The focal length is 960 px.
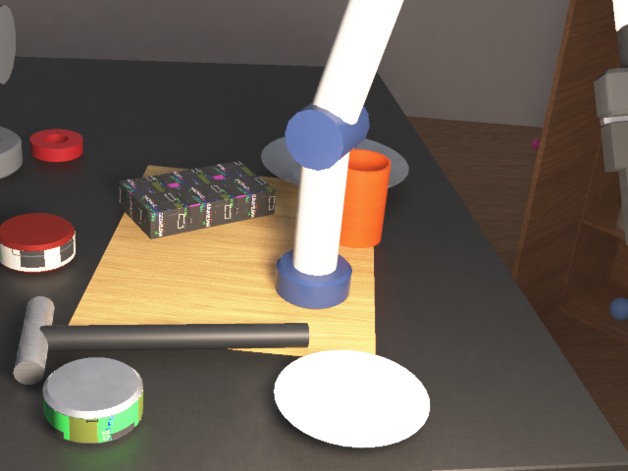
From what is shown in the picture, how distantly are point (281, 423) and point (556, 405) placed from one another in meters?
0.27

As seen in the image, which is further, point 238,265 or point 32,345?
point 238,265

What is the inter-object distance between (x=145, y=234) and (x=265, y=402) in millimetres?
342

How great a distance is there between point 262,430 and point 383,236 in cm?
40.8

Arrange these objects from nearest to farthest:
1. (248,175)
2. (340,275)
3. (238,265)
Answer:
1. (340,275)
2. (238,265)
3. (248,175)

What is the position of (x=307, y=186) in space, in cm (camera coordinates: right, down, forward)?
(-0.7, -5.0, 98.4)

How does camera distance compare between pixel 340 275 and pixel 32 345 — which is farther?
pixel 340 275

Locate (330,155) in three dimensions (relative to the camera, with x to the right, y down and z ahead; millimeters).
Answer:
(16, -79, 945)

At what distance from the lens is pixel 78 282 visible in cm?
104.0

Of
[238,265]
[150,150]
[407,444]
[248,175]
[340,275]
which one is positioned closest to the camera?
[407,444]

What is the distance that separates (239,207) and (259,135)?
0.29 m

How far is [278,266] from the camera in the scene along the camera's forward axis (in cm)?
104.1

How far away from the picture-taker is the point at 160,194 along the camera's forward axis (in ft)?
3.82

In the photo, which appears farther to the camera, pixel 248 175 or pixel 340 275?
pixel 248 175

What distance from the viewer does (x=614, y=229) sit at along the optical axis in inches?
103.33

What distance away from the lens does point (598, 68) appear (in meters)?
2.37

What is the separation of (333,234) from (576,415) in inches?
11.95

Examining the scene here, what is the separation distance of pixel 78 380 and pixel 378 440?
0.874ft

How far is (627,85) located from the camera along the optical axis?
0.85 meters

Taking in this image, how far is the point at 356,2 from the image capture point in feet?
2.90

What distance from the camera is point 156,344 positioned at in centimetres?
92.7

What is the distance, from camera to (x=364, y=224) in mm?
1147

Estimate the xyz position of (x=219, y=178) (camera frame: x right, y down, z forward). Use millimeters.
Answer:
(-121, -73, 1222)
